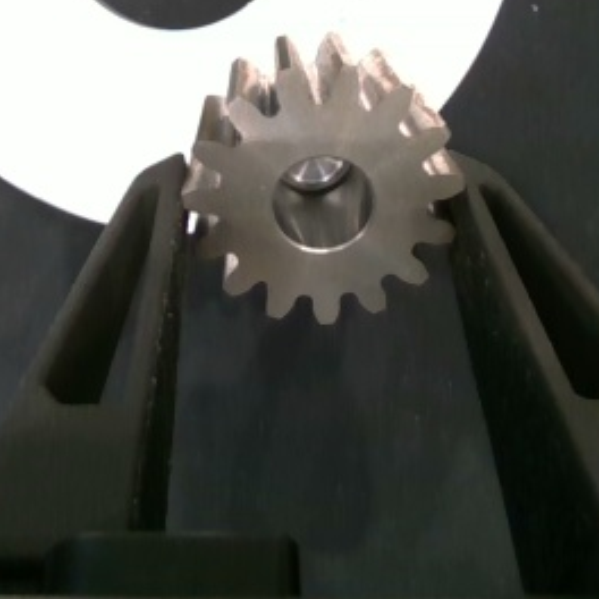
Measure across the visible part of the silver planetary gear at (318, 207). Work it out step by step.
Physical size ≈ 3.8 cm
Endpoints: (294, 305), (355, 61)
Size in the image = sqrt((355 - 294)^2 + (305 - 61)^2) = 252 px
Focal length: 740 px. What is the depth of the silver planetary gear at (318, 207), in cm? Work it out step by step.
Depth = focal length * physical size / size in the image = 740 * 3.8 / 252 = 11.2 cm
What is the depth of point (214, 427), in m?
0.185
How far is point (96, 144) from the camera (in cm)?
15.9
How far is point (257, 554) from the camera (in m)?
0.060
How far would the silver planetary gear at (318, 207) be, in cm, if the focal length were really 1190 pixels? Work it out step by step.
Depth = focal length * physical size / size in the image = 1190 * 3.8 / 252 = 17.9 cm
